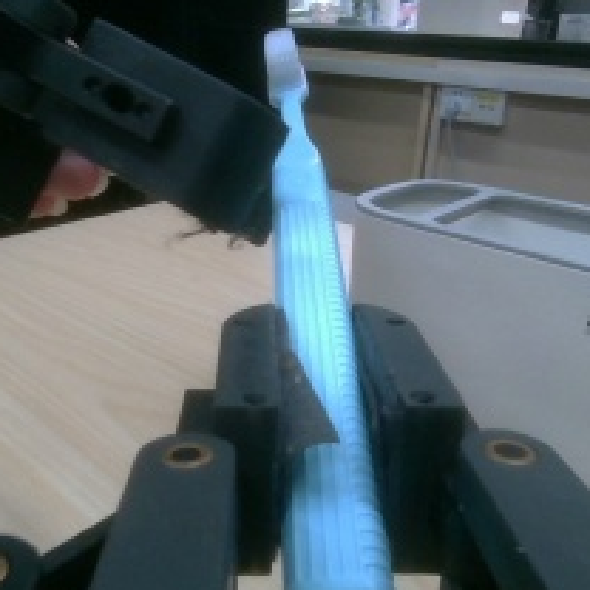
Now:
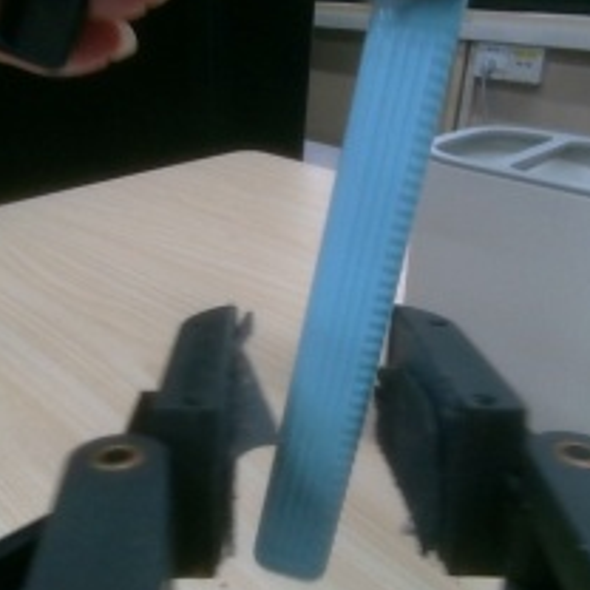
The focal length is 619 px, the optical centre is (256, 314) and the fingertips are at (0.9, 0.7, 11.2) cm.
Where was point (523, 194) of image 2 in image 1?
[444, 245]
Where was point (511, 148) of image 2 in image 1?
[443, 200]
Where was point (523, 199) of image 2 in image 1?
[444, 251]
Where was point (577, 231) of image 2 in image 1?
[491, 280]
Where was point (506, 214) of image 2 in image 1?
[431, 263]
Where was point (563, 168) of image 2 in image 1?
[489, 219]
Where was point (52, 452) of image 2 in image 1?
[11, 489]
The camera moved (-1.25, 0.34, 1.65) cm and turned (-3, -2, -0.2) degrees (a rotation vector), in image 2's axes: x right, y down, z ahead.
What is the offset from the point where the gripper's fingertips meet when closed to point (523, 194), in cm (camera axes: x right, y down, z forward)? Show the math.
Same point in image 1: (444, 245)
Lens distortion: small
Corrected for the turn = (444, 245) rotated by (3, 2, 0.2) degrees = (470, 212)
Shift in x = 470 - 523 = -53 px
Pixels from centre = 470 - 256 = 214 px
Depth = (focal length * move right - pixels from centre * move ahead) / shift = (619 * (-1.25) - 214 * 1.65) / (-53) = (-773.75 - 353.1) / (-53) = -1126.85 / (-53) = 21.3 cm
Right of the camera = (x - centre x) * depth / focal length = (523 - 256) * 21.3 / 619 = 9.2 cm
Down from the camera = (y - centre y) * depth / focal length = (194 - 314) * 21.3 / 619 = -4.1 cm
Offset = (right, down, depth) - fingertips = (9.2, -4.1, 21.3) - (0.9, 0.7, 11.2) = (8.3, -4.8, 10.1) cm
Would the fingertips close on that exact spot? no
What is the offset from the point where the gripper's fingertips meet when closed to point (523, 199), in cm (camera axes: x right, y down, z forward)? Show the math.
Same point in image 1: (444, 251)
Lens distortion: small
Corrected for the turn = (444, 251) rotated by (3, 2, 0.2) degrees = (470, 218)
Shift in x = 470 - 523 = -53 px
Pixels from centre = 470 - 256 = 214 px
Depth = (focal length * move right - pixels from centre * move ahead) / shift = (619 * (-1.25) - 214 * 1.65) / (-53) = (-773.75 - 353.1) / (-53) = -1126.85 / (-53) = 21.3 cm
Right of the camera = (x - centre x) * depth / focal length = (523 - 256) * 21.3 / 619 = 9.2 cm
Down from the camera = (y - centre y) * depth / focal length = (199 - 314) * 21.3 / 619 = -4.0 cm
Offset = (right, down, depth) - fingertips = (9.2, -4.0, 21.3) - (0.9, 0.7, 11.2) = (8.3, -4.7, 10.1) cm
Would the fingertips close on that exact spot? no
